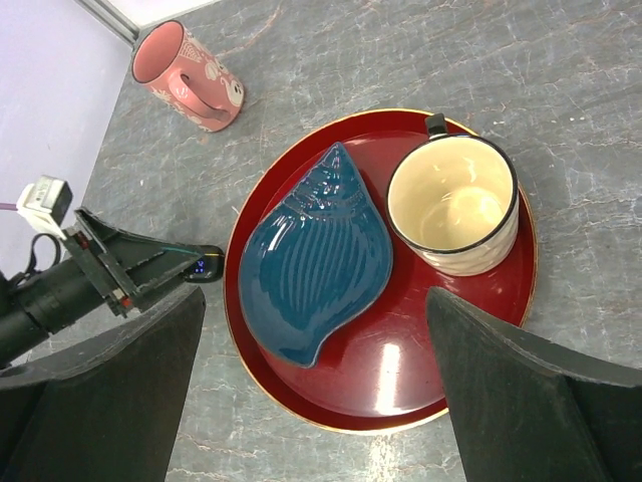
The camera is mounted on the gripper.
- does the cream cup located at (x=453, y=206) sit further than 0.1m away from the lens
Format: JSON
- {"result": true}
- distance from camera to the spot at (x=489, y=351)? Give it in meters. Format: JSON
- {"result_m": 0.095}
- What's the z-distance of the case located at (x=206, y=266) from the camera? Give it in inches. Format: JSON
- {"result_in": 17.7}
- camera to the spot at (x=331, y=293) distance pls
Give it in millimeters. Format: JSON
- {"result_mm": 363}
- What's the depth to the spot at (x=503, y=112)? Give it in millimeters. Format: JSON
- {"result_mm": 360}
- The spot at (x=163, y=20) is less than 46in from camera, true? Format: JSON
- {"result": true}
